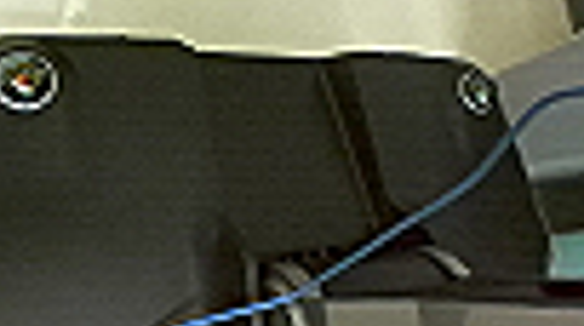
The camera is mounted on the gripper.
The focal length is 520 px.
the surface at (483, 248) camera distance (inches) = 24.9
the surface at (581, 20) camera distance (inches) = 50.8
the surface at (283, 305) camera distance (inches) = 15.8
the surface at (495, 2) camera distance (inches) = 49.1
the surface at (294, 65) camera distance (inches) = 25.1
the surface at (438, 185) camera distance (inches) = 24.5
